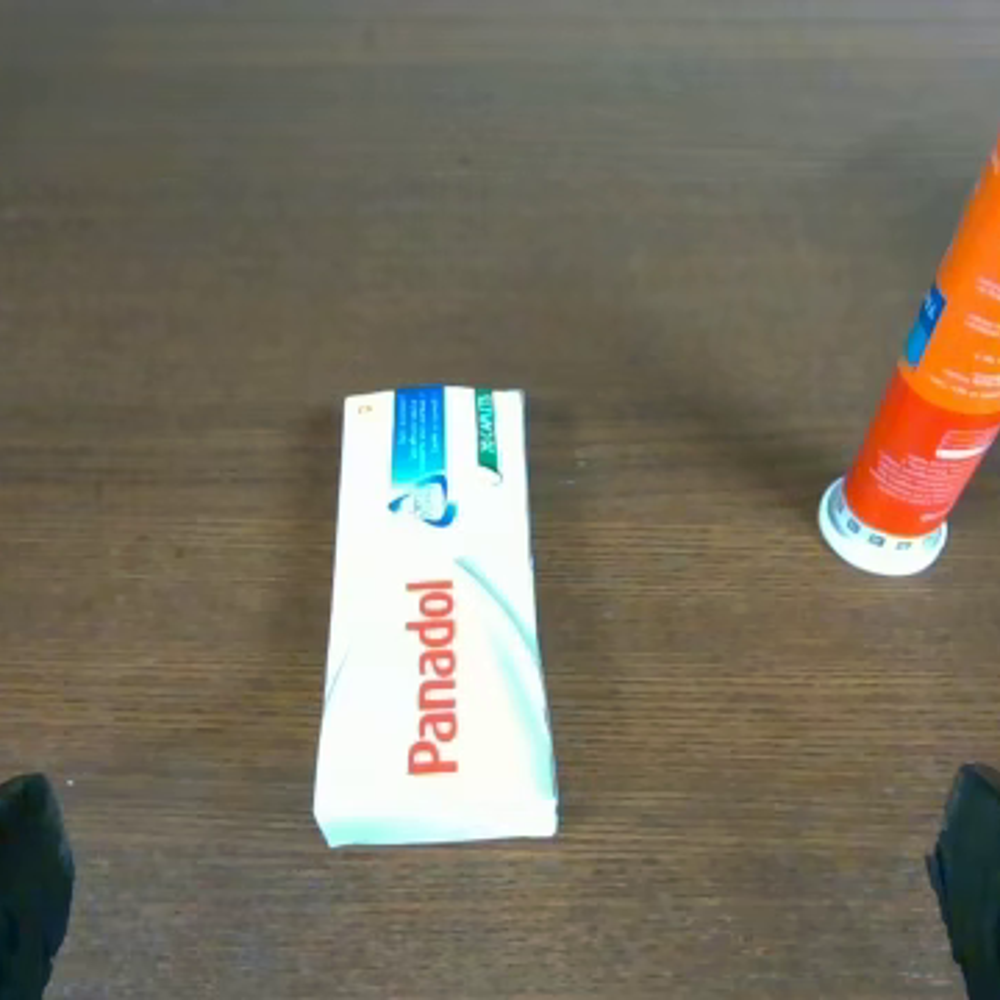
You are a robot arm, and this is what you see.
Suppose someone pokes the white cap at (x=887, y=554) so it slides left in the picture; does it go away from the centre or toward the centre of the frame?
Answer:
toward the centre
If I add a logo on one half, which half keeps it off the white cap at (x=887, y=554), left or right?
Answer:
left
